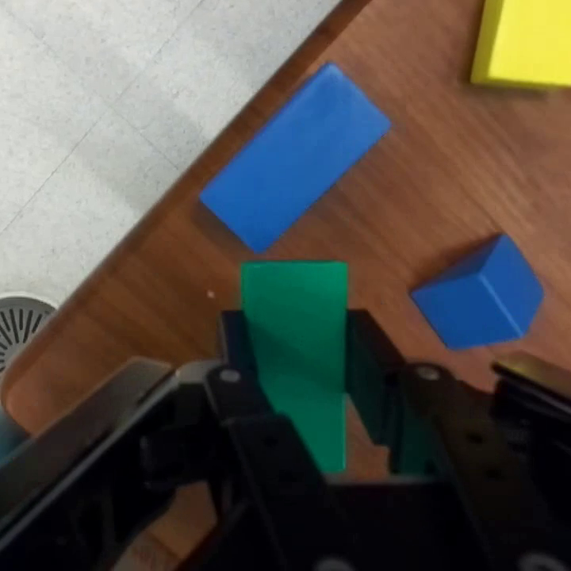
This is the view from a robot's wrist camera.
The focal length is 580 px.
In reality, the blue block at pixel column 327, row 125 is 2.8 cm wide.
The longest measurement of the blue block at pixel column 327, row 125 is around 5.8 cm.
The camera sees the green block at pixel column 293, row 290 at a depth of 15.6 cm.
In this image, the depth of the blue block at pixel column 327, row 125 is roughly 18.1 cm.
